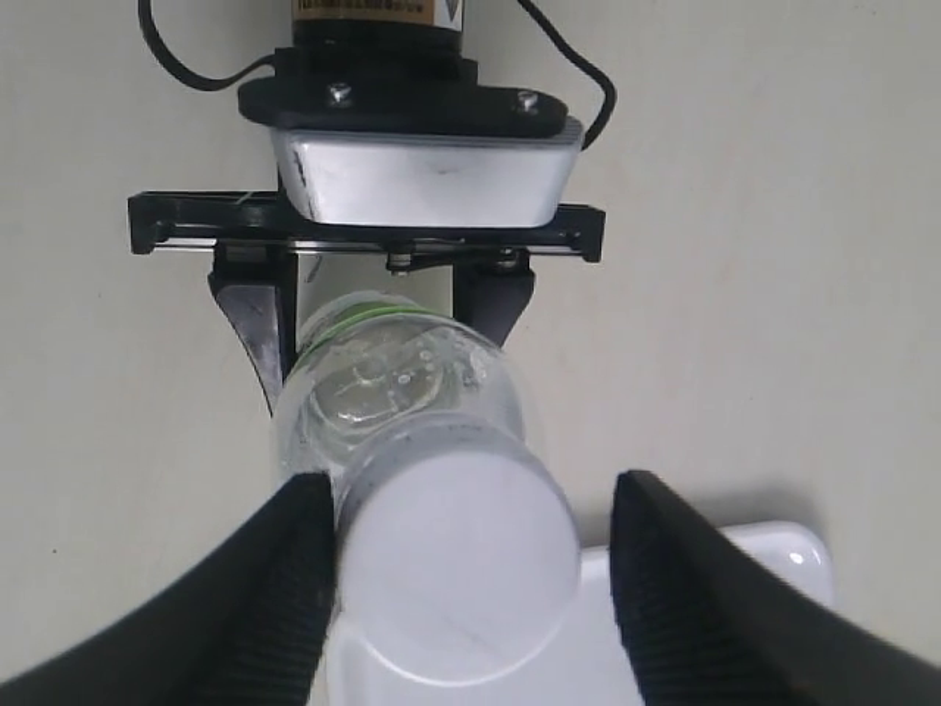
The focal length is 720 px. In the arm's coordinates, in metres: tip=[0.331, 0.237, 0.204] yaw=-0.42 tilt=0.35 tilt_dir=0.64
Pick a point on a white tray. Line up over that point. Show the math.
White tray: pixel (582, 665)
Spot straight below the gripper: (478, 525)
Gap right in the image ≈ 0.104 m
Gap up in the image ≈ -0.152 m
Image right, in the arm's axes = (cos(yaw), sin(yaw)) = (cos(-0.42), sin(-0.42)) = (0.913, -0.408)
Image up, in the arm's axes = (-sin(yaw), cos(yaw)) = (0.408, 0.913)
Move = gap right × image right + gap up × image up = 0.104 × (0.913, -0.408) + (-0.152) × (0.408, 0.913) = (0.033, -0.181) m
Goal = tip + move = (0.331, 0.237) + (0.033, -0.181) = (0.364, 0.056) m
Length of the move = √(0.033² + (-0.181)²) = 0.184 m
Already lined up (within 0.02 m)? 0.184 ≥ 0.02, so no
